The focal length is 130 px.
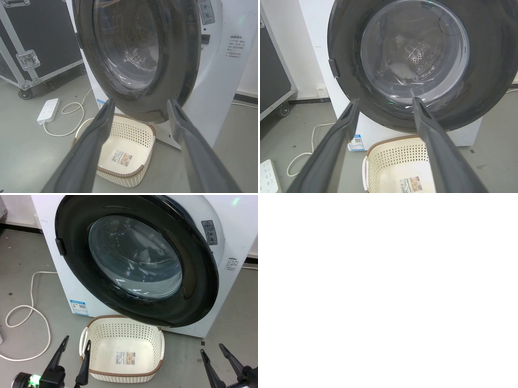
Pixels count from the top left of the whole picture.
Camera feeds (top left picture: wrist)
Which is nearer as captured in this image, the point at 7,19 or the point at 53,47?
the point at 7,19

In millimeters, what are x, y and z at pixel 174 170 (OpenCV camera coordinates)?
(188, 304, 523)

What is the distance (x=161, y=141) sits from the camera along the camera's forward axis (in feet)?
2.08

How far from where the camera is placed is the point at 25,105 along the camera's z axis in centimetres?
109.8

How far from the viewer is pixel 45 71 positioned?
1092 millimetres

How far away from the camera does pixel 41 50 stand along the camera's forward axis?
1018 mm

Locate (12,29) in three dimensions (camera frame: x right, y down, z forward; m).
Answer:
(-0.742, -0.428, 0.840)

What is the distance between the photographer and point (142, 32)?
41.8 cm

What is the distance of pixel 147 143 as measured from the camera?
594 mm

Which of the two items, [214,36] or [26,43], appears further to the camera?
[26,43]

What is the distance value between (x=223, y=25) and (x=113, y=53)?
369 millimetres

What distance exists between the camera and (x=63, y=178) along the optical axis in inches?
2.15

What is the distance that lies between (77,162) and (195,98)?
0.39 m

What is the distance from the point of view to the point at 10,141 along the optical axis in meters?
0.78

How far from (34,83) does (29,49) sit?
0.838 ft

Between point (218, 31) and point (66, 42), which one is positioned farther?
point (66, 42)

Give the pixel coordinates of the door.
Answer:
(180, 53)

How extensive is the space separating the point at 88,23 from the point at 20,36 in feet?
2.39
